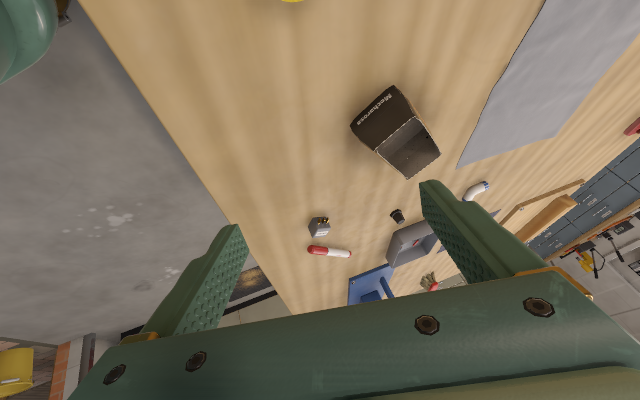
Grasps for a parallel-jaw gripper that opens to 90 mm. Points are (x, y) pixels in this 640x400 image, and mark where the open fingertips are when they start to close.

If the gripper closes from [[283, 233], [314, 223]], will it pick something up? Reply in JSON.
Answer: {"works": false, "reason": "finger_hits_object"}

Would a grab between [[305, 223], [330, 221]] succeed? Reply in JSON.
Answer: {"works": true}

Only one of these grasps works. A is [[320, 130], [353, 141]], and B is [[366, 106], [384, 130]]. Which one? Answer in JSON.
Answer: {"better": "B", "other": "finger_hits_object"}

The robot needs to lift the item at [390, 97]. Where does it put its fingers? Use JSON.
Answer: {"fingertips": [[350, 138], [411, 91]]}

